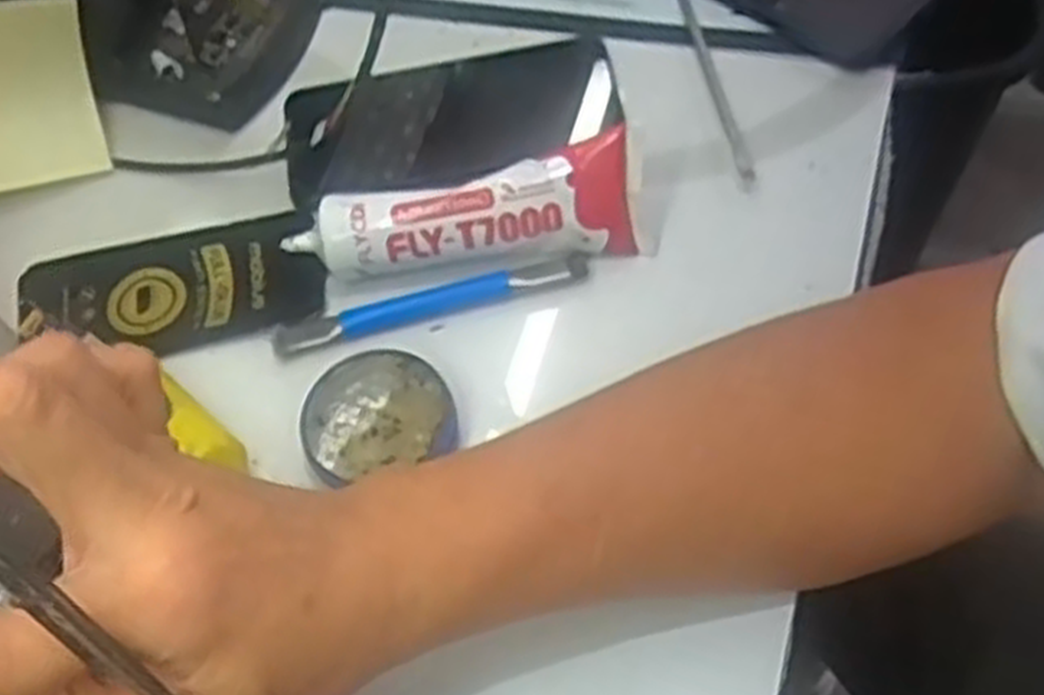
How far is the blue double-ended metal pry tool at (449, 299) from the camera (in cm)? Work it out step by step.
Edge pixels: (272, 345), (587, 264)
Actual size across the line of sight ≈ 14.1 cm
Size in pixels = √((587 − 272)² + (345 − 264)²) = 325 px
Focal length ≈ 1080 px
Depth = focal length × actual size / size in pixels = 1080 × 14.1 / 325 = 46.9 cm
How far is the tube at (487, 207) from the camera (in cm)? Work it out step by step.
Edge pixels: (281, 245), (635, 216)
Actual size across the line of sight ≈ 15.2 cm
Size in pixels = √((635 − 281)² + (245 − 216)²) = 355 px
Depth = focal length × actual size / size in pixels = 1080 × 15.2 / 355 = 46.2 cm
